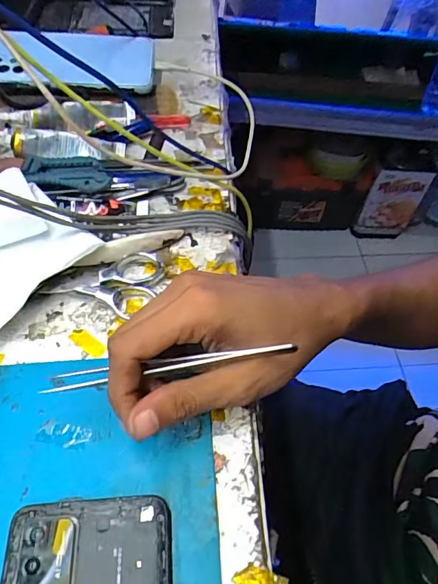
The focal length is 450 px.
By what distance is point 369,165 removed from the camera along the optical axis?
1.26 meters

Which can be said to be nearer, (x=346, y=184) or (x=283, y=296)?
(x=283, y=296)

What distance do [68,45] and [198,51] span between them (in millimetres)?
137

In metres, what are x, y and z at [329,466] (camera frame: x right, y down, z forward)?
(0.119, 0.188, 0.483)

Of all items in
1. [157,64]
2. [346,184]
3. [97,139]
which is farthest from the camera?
[346,184]

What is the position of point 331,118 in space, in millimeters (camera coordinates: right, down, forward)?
(268, -413, 1065)

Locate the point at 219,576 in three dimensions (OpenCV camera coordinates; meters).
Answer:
(0.000, 0.128, 0.203)

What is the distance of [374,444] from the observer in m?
0.49

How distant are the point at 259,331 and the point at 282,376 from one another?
1.13 inches

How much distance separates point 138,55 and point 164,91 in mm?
55

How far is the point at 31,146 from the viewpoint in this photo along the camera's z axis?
0.34m

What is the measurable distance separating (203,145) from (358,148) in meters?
0.96

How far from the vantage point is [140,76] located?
0.46 meters

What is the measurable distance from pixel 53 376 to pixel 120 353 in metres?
0.08

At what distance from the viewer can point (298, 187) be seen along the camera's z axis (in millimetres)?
1326

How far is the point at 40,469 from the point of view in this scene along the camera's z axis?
0.23 meters

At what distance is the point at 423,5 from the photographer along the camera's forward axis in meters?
1.23

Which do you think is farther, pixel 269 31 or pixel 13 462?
pixel 269 31

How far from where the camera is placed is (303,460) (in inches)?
19.42

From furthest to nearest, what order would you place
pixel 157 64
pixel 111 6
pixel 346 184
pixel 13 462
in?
1. pixel 346 184
2. pixel 111 6
3. pixel 157 64
4. pixel 13 462

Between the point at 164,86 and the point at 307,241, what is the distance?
1.10 m

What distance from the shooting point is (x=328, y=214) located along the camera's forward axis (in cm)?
142.5

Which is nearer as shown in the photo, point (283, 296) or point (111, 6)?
point (283, 296)
